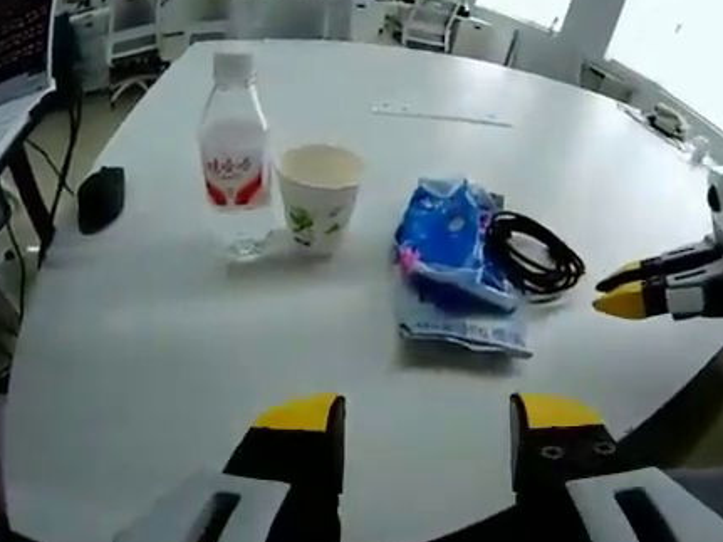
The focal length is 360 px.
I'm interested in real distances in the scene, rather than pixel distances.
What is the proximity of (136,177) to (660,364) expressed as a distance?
0.63 m

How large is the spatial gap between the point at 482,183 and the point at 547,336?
9.48 inches

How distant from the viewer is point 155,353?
0.755ft

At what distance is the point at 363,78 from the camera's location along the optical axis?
0.70m

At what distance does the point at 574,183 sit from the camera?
0.49 meters

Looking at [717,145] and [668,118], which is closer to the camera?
[668,118]

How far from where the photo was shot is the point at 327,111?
21.21 inches

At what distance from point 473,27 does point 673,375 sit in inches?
143.06

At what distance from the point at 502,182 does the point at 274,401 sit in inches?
15.97

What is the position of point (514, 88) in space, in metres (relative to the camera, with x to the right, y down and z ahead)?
(0.431, -0.537, 0.868)

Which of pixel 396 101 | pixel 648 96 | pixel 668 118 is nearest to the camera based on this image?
pixel 396 101

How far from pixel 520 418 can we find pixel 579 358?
231 millimetres

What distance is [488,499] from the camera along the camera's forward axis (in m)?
0.18

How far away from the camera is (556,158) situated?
55.2 centimetres

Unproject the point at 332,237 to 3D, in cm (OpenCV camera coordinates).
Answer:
(-2.4, -2.8, 29.9)

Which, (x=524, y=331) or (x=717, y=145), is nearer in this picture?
(x=524, y=331)

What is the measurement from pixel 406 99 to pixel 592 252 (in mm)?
455

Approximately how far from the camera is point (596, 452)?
0.07 m

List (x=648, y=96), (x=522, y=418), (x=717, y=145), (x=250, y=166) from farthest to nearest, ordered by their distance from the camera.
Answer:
(x=648, y=96)
(x=717, y=145)
(x=250, y=166)
(x=522, y=418)

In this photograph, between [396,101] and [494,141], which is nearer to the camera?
[494,141]

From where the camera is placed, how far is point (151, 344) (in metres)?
0.23

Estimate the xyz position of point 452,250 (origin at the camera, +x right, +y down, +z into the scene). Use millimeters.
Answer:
(78, -17, 300)

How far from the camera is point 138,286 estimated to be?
0.27m
